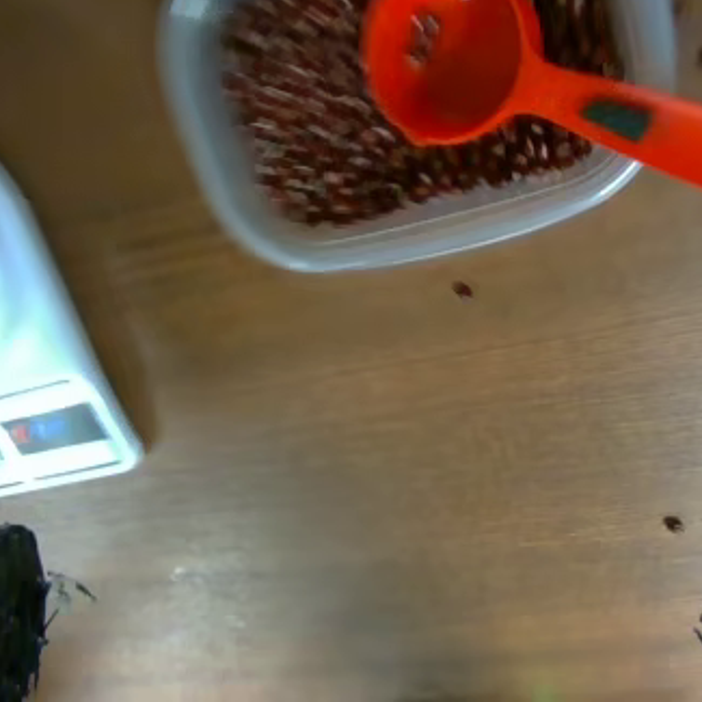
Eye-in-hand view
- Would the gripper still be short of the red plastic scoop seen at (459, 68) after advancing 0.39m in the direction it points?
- no
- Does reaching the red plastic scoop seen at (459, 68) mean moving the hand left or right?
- It's right for the red plastic scoop seen at (459, 68).
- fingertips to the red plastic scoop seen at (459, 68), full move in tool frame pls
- The hand-frame displacement from the fingertips to the red plastic scoop seen at (459, 68) is 0.024m right, 0.047m up and 0.182m forward.
